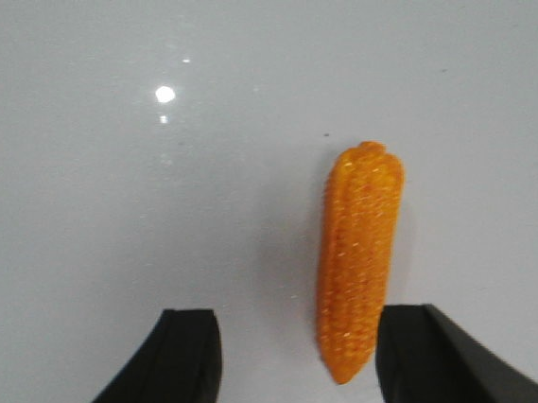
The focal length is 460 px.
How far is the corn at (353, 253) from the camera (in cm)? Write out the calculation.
True span ≈ 14.0 cm
Edges: (334, 378), (371, 142)
Span in pixels = √((371 - 334)² + (378 - 142)²) = 239 px
Distance from the camera = focal length × true span / span in pixels = 460 × 14.0 / 239 = 26.9 cm
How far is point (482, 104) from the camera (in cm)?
32.7
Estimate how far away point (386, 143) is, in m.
0.321
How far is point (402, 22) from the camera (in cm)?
34.3
